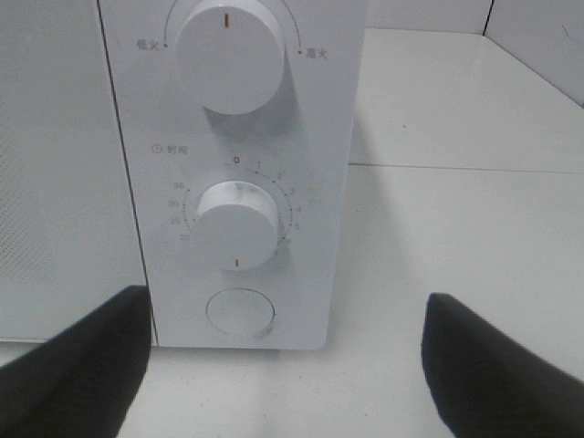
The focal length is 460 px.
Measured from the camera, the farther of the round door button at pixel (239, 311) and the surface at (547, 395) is the round door button at pixel (239, 311).
